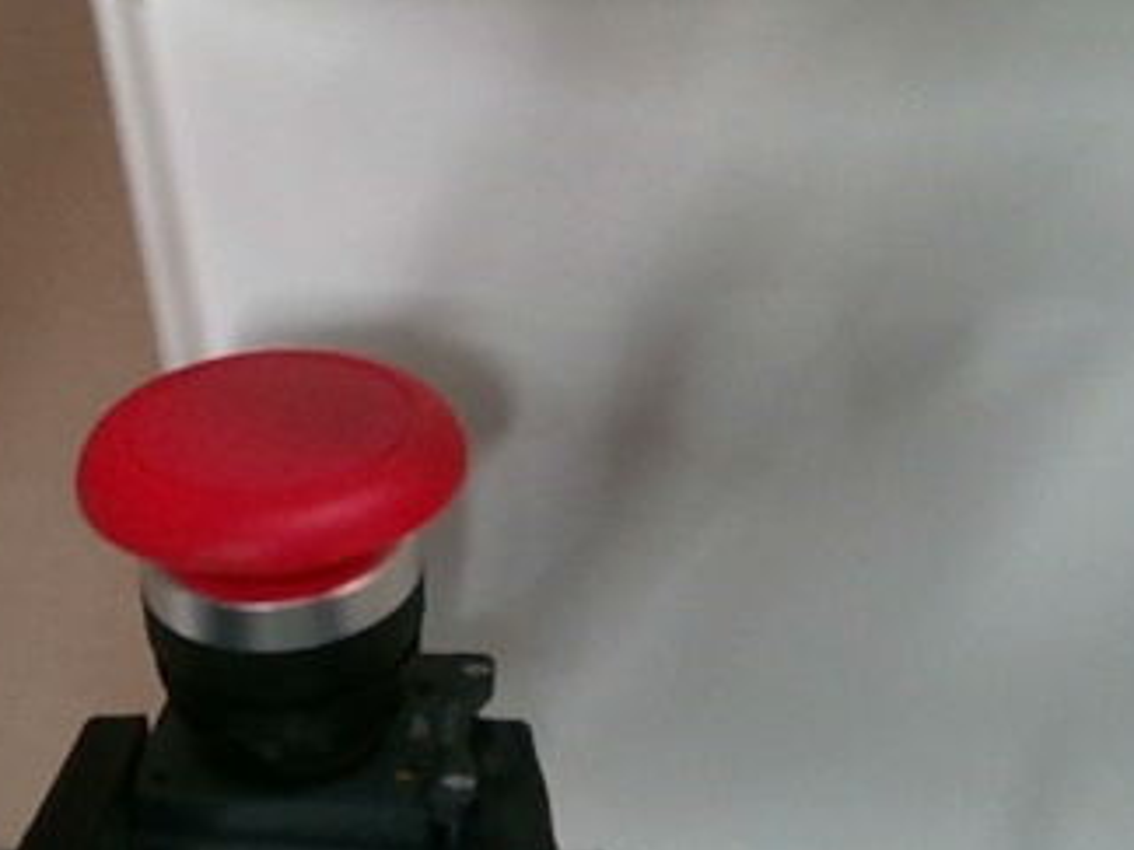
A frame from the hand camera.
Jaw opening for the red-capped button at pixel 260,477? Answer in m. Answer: 0.037 m.
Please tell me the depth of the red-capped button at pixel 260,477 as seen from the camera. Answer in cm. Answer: 12.8 cm.
